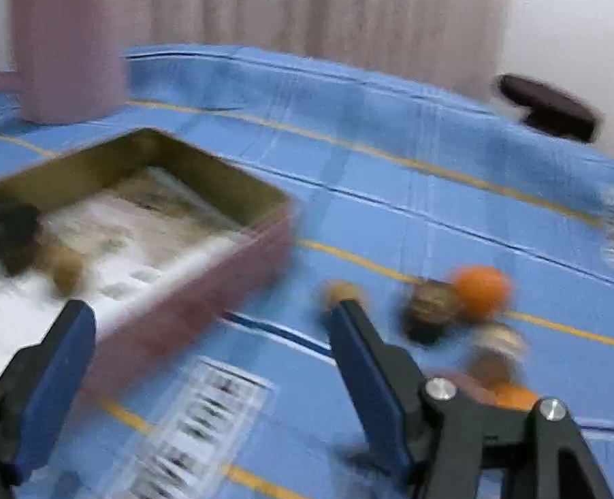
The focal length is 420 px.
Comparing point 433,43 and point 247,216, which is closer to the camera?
point 247,216

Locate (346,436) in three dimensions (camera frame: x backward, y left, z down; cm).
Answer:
(-17.6, -2.1, 8.5)

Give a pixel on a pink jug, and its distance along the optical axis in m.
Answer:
[56,21], 0.310 m

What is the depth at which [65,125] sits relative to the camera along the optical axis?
0.37 m

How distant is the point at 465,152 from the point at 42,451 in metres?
0.40

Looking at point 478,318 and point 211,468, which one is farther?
point 478,318

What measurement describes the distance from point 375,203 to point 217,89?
0.754 feet

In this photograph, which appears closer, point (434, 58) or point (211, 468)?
point (211, 468)

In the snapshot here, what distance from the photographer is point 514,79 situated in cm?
185.2

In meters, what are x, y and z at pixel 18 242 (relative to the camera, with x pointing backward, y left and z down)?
(-0.128, 0.106, 0.000)

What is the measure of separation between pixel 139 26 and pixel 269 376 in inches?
40.09

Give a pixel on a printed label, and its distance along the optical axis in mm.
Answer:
(185, 457), 153 mm

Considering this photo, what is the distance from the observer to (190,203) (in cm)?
29.0

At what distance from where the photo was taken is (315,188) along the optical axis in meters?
0.34

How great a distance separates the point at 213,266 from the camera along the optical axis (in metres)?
0.19

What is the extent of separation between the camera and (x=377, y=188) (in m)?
0.35

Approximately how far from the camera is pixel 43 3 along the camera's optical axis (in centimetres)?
29.3

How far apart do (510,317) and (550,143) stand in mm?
219

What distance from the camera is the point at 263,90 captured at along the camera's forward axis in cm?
42.3
